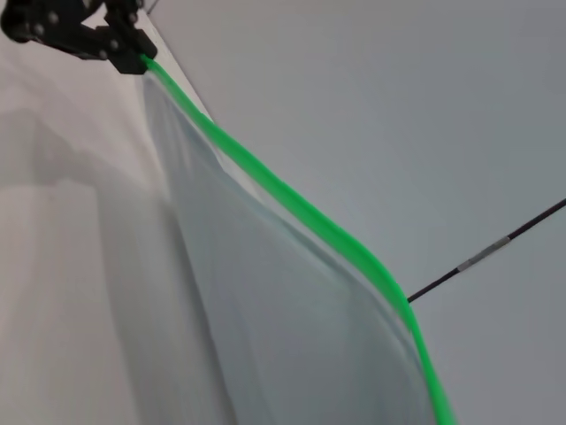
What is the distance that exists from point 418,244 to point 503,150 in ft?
0.30

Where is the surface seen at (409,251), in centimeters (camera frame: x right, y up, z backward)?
(9.5, -2.9, -42.3)

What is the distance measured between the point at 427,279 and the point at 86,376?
0.834 ft

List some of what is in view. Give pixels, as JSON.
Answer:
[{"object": "bag", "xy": [265, 310]}, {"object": "zipper", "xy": [292, 208]}]

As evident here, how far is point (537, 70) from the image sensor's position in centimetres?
36.7

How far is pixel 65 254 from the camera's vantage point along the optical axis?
1.042 ft

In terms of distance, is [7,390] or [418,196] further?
[418,196]

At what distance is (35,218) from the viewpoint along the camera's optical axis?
1.041 ft

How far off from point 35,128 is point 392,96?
0.847ft

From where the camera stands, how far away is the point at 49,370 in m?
0.27

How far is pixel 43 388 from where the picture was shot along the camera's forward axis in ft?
0.88

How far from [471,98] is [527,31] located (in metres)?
0.06

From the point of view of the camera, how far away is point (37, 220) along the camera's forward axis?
31.7cm

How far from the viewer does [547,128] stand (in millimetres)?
365

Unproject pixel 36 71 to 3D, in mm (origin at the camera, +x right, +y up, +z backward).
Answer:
(-180, 102, -387)

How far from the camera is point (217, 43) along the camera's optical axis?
0.51m

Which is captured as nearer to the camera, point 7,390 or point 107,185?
point 7,390
